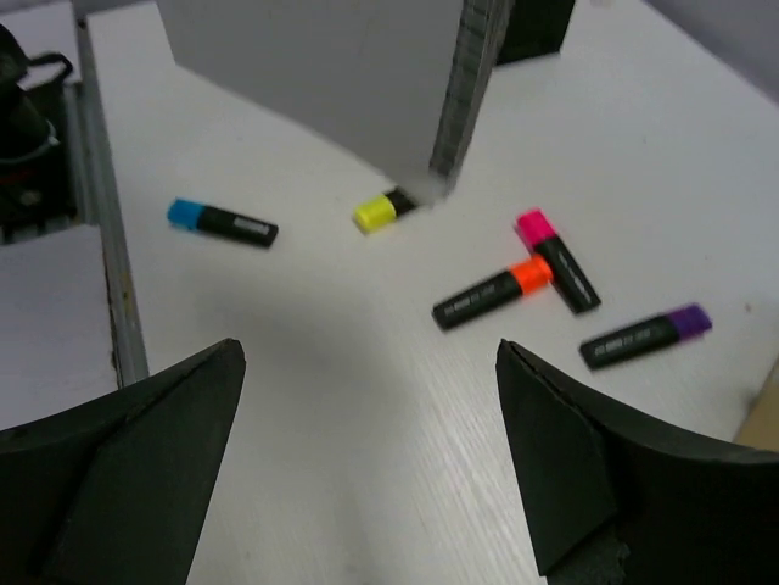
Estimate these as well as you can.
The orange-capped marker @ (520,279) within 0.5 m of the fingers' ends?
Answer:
yes
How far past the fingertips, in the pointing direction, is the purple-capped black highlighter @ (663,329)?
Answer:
13.8 cm
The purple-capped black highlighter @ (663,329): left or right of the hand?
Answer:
right
